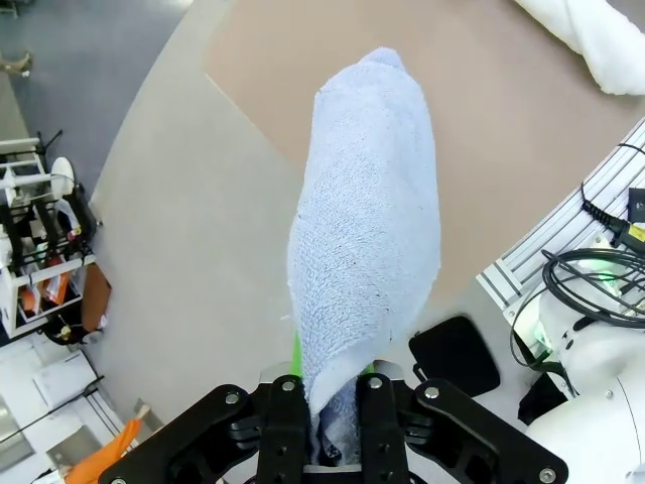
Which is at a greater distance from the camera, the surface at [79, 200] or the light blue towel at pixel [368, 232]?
The surface at [79, 200].
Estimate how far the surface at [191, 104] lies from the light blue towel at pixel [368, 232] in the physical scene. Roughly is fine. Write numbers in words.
One hundred seventy-nine centimetres.
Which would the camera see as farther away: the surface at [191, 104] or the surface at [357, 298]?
The surface at [191, 104].
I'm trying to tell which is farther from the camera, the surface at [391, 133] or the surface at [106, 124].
The surface at [106, 124].
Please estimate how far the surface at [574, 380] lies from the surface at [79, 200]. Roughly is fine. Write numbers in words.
Two hundred eighty-two centimetres.
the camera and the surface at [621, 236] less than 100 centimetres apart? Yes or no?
Yes.
